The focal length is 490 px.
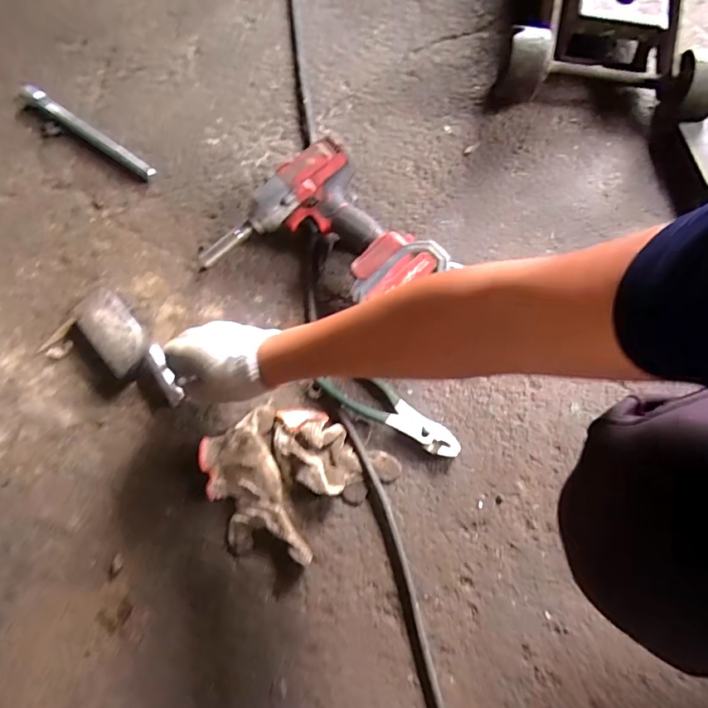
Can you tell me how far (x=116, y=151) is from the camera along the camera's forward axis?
71.6 centimetres

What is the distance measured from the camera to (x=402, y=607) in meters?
0.539

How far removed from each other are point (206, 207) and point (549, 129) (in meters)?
0.506

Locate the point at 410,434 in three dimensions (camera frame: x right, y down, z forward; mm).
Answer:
(67, 95, 578)

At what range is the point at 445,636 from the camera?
20.91 inches

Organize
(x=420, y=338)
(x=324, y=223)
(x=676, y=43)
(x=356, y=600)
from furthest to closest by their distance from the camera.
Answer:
(x=676, y=43)
(x=324, y=223)
(x=356, y=600)
(x=420, y=338)

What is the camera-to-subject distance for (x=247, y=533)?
1.828ft

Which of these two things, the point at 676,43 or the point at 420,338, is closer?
the point at 420,338

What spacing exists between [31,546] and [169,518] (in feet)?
0.523

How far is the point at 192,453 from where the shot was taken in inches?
23.06

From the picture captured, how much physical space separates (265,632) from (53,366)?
1.365ft

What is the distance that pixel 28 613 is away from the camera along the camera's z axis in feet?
1.768

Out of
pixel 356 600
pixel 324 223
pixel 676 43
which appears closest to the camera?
pixel 356 600

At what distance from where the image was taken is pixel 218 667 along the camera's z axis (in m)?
0.530

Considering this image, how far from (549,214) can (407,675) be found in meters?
0.594

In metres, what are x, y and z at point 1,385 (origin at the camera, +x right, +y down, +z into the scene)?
(-0.448, 0.040, 0.622)

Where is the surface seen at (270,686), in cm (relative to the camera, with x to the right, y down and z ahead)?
(-8.9, 35.4, 52.2)

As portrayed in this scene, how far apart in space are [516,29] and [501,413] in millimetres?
517

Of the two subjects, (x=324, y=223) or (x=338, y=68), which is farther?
(x=338, y=68)

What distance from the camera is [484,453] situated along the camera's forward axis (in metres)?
0.584

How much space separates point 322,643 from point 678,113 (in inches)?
32.10

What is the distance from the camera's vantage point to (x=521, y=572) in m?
0.548

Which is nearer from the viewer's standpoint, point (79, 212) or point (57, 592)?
point (57, 592)
